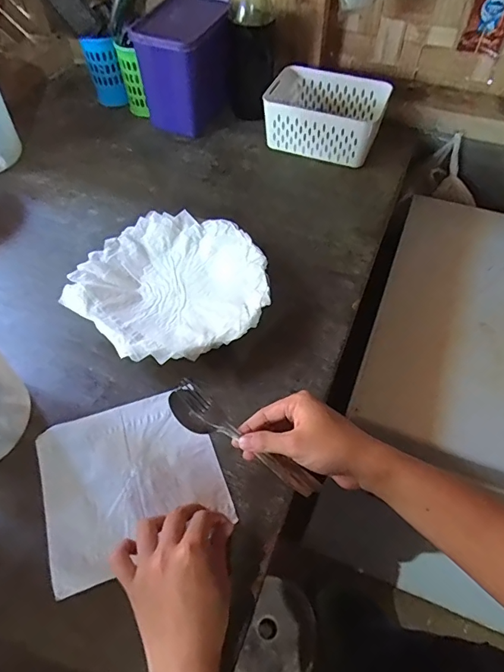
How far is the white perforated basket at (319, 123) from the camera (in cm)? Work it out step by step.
Edge pixels: (262, 97), (380, 125)
Real size ≈ 22.5 cm
Apparent size = √((380 - 262)² + (125 - 97)²) = 121 px
Focal length ≈ 450 px
Distance = focal length × real size / apparent size = 450 × 22.5 / 121 = 83.7 cm
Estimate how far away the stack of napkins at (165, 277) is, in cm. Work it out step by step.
Edge pixels: (62, 290), (270, 290)
Real size ≈ 28.4 cm
Apparent size = 270 - 62 = 208 px
Distance = focal length × real size / apparent size = 450 × 28.4 / 208 = 61.4 cm
